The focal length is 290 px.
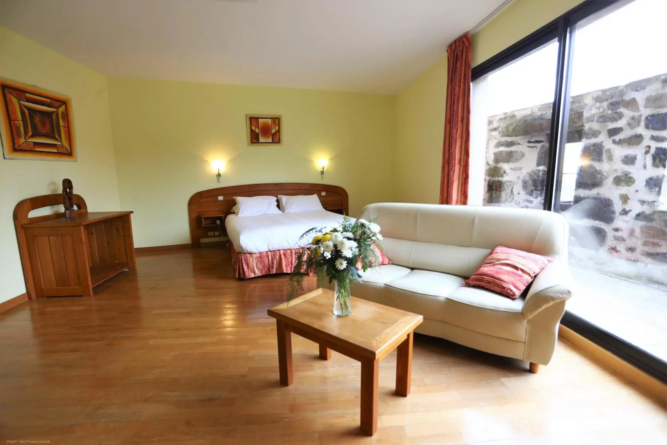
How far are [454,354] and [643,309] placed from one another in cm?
116

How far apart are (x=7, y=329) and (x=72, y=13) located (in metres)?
2.76

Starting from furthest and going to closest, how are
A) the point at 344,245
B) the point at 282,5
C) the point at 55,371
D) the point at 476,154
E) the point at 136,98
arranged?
1. the point at 136,98
2. the point at 476,154
3. the point at 282,5
4. the point at 55,371
5. the point at 344,245

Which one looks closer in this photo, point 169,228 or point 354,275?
point 354,275

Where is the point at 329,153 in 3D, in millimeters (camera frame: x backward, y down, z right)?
(-5293, -1247, -74)

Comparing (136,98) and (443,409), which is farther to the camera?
(136,98)

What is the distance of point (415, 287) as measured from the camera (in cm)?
204

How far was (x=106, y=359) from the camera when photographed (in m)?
1.96

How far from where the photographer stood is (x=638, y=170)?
1.75 metres

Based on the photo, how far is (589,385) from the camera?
165 cm

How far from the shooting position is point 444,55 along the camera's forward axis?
3.62 m

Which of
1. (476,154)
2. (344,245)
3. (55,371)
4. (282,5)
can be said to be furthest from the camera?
(476,154)

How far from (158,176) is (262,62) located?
2429 millimetres

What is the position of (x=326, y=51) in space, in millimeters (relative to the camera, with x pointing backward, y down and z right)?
(-3496, -2038, -86)

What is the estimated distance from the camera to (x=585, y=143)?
2102 mm

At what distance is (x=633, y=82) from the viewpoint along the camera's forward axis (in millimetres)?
1781

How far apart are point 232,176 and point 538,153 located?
421 centimetres

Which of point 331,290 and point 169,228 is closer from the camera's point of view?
point 331,290

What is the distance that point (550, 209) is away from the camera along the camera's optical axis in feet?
7.66

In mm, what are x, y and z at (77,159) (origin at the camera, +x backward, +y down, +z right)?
(-3760, -806, -3275)

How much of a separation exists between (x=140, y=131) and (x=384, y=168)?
4.08 metres

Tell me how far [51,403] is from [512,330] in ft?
8.45

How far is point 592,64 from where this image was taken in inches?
80.8
